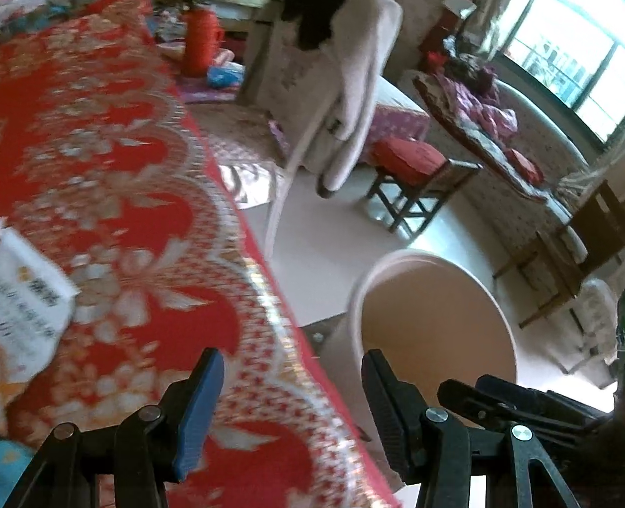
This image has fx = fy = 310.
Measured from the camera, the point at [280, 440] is 6.5 in away.
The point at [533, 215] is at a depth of 64.6 in.
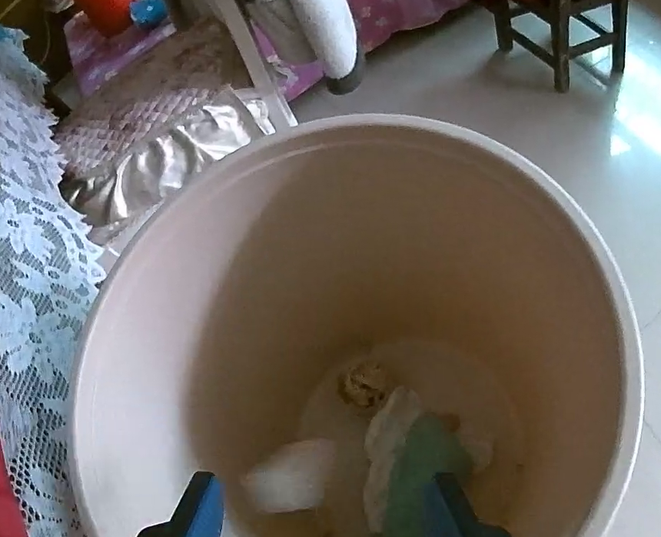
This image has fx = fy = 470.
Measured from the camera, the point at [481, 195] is 8.8 in away.
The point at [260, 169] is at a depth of 10.2 in.
